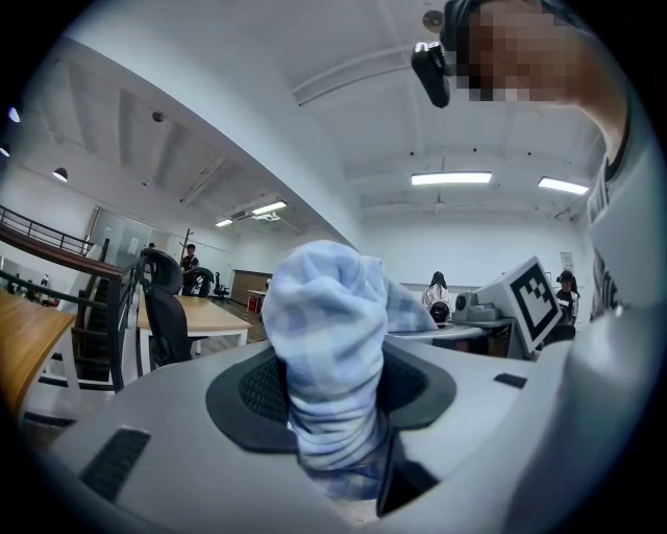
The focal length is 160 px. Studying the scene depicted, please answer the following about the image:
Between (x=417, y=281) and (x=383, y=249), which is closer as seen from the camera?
(x=417, y=281)

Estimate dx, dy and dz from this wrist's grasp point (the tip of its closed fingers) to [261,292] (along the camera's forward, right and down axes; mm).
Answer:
(4303, -2098, 842)

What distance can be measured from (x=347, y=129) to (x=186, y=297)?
9.943ft

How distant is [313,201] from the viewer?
185.5cm

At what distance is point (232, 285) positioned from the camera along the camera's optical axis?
17.922ft

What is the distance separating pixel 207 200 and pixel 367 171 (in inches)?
189.00

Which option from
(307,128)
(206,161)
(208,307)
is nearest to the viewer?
(208,307)

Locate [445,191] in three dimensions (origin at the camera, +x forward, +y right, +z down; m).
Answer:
(2.481, 2.191, -1.367)

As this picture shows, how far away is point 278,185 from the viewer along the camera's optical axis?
145.3 cm

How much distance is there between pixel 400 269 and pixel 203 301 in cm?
330.6

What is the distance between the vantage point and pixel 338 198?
2441 millimetres

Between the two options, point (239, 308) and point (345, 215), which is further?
point (239, 308)

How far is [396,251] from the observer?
10.417ft

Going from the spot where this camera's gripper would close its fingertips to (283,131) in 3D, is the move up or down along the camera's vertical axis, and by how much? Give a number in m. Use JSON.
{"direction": "up", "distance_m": 1.428}

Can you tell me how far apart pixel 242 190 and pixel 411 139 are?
3.873 m

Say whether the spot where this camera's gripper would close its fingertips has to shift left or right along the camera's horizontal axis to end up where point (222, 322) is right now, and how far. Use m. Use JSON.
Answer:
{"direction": "left", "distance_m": 0.791}

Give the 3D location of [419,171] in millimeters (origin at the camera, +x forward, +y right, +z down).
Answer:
(2099, 1395, -1443)

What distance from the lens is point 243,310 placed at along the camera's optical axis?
4.381 m

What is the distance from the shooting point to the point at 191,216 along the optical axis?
13.834 feet

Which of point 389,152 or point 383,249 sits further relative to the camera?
point 383,249

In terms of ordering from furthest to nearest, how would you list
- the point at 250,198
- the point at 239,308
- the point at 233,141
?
the point at 239,308 → the point at 250,198 → the point at 233,141

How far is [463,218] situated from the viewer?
8.677ft

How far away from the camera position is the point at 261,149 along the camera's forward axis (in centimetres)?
114.4

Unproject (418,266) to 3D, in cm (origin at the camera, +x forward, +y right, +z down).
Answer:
(294.3, 176.0, 8.0)

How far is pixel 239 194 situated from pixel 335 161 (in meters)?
2.932

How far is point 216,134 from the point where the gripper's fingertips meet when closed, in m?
1.494

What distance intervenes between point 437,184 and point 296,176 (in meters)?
2.483
